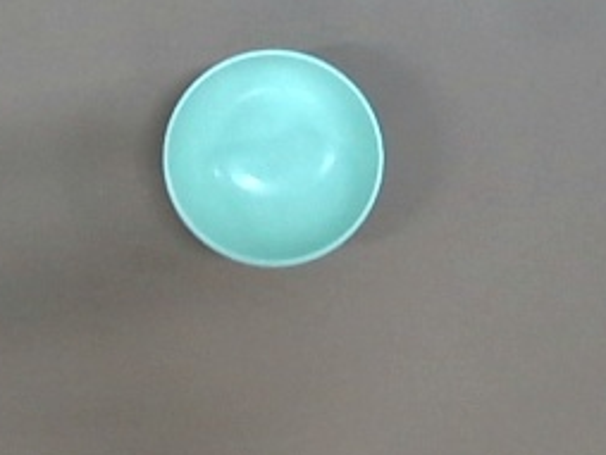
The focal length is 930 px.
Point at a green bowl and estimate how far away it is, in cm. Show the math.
Location: (273, 144)
Edge pixels: (163, 158), (382, 158)
Apparent size = 382 - 163 = 219 px
Real size ≈ 14.0 cm
Depth = focal length · real size / apparent size = 930 · 14.0 / 219 = 59.5 cm
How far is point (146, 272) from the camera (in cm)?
63.0
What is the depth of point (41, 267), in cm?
63.0
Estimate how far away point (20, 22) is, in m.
0.600
